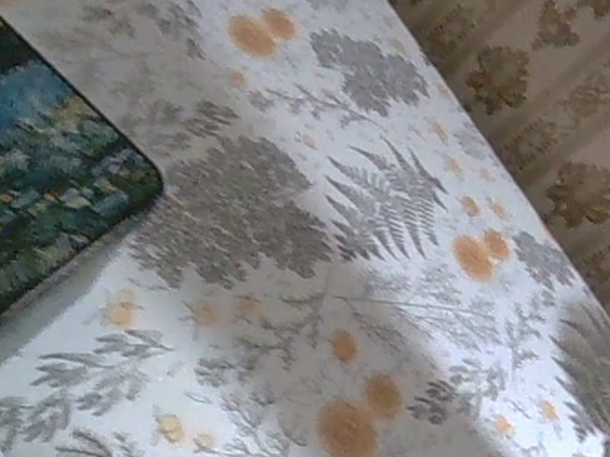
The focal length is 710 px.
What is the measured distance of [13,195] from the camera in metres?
0.261

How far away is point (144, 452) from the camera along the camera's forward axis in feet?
1.063

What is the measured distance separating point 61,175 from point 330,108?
31.1 centimetres

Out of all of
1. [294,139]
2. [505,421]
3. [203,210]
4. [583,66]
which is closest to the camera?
[203,210]

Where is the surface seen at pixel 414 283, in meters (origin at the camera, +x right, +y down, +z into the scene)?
(0.078, 0.039, 0.501)

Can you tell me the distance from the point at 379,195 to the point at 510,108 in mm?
252

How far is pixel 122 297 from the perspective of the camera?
364 millimetres

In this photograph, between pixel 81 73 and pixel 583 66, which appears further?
pixel 583 66

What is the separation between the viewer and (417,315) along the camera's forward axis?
485 mm

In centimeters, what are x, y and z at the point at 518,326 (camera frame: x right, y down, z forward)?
(16.8, 7.7, 54.5)

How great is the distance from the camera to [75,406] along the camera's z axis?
319 mm

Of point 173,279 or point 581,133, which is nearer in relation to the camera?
point 173,279

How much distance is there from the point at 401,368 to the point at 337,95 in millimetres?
234

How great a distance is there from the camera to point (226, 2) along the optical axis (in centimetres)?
55.6

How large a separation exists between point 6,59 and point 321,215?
23.7 centimetres

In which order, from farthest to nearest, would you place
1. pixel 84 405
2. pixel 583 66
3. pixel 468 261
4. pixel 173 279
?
1. pixel 583 66
2. pixel 468 261
3. pixel 173 279
4. pixel 84 405

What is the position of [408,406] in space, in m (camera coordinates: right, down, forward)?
(0.065, 0.111, 0.432)

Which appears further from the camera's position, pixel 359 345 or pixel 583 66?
pixel 583 66

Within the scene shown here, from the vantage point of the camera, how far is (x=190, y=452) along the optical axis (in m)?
0.337

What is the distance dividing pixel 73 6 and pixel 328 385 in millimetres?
281

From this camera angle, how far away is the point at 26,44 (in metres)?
0.304

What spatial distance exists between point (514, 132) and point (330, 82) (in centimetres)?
23.6

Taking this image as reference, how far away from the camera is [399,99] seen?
24.59 inches
